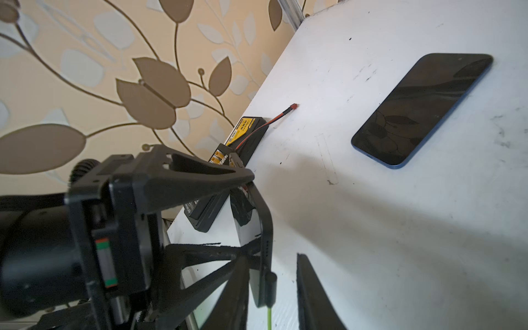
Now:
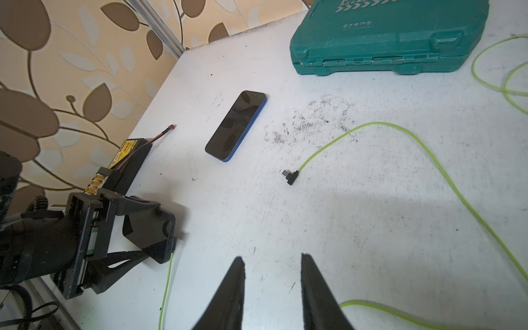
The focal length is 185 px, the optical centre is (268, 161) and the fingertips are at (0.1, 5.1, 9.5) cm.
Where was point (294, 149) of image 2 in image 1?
out of view
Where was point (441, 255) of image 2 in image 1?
out of view
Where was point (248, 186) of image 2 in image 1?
[459, 227]
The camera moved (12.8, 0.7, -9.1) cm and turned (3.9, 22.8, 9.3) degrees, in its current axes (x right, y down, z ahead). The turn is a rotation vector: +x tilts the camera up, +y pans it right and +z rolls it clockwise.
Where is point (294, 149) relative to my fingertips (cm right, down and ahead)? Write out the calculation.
Same point in image 1: out of view, so can't triangulate
Estimated depth ~ 28.8 cm
Right of the camera = (x - centre x) * depth / focal length = (294 - 268) * 28.8 / 185 = 4.0 cm
Down from the camera = (y - centre y) * depth / focal length = (149 - 161) * 28.8 / 185 = -1.9 cm
From the fingertips = (right, down, depth) - fingertips = (4.0, -1.9, 28.8) - (0.1, 5.1, 9.5) = (3.9, -7.0, 19.3) cm
Would the fingertips close on that exact spot? no
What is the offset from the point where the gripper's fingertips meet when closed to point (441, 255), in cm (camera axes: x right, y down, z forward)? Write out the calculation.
Same point in image 1: out of view, so can't triangulate
Estimated depth ~ 16.7 cm
Right of the camera ~ 15.7 cm
Down from the camera ~ 7.9 cm
From the fingertips = (right, down, depth) - fingertips = (15.7, 7.9, 16.7) - (0.1, 5.1, 9.5) = (15.6, 2.8, 7.2) cm
Would the fingertips close on that exact spot? no
